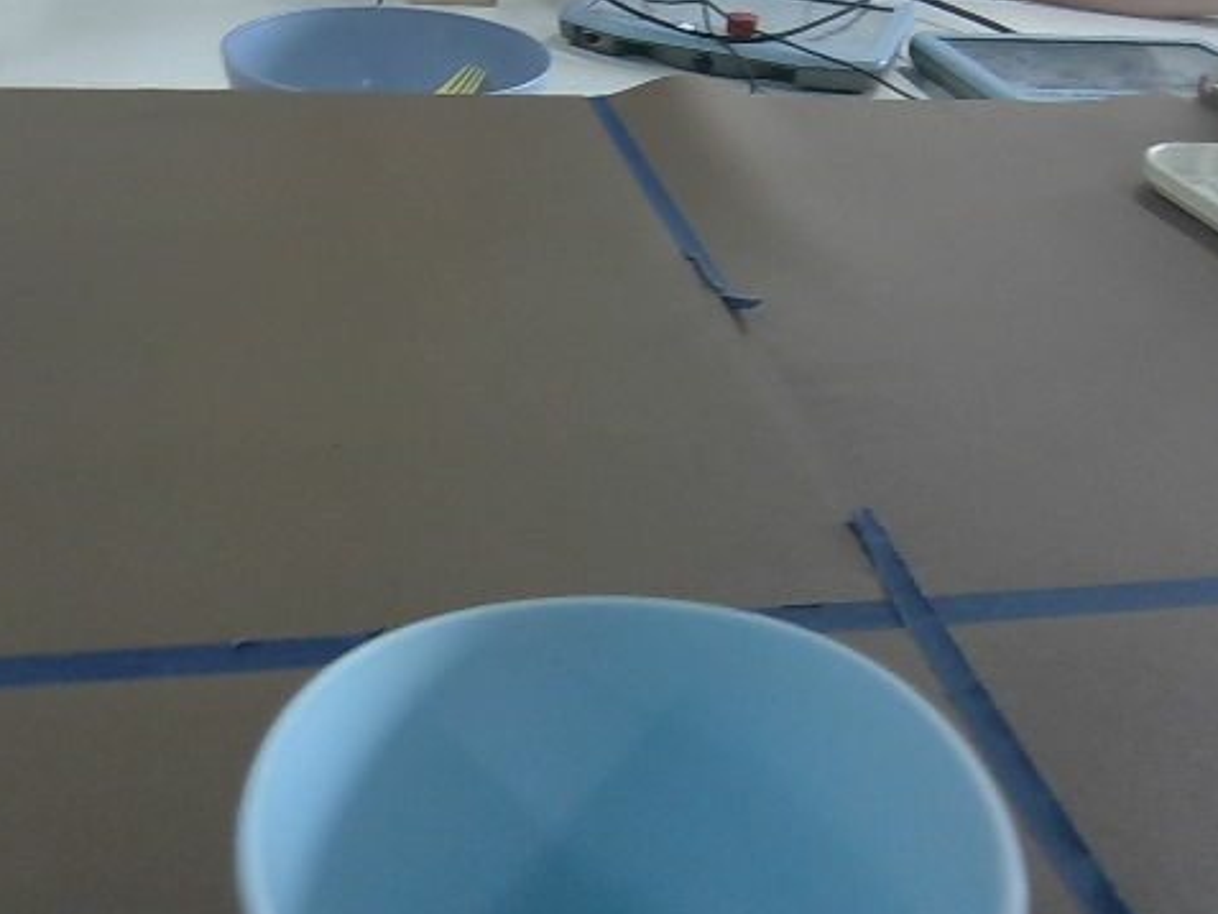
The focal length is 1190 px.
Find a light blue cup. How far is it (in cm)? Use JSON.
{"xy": [491, 813], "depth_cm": 18.6}
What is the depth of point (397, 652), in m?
0.180
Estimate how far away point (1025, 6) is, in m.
1.346
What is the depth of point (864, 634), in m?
0.293
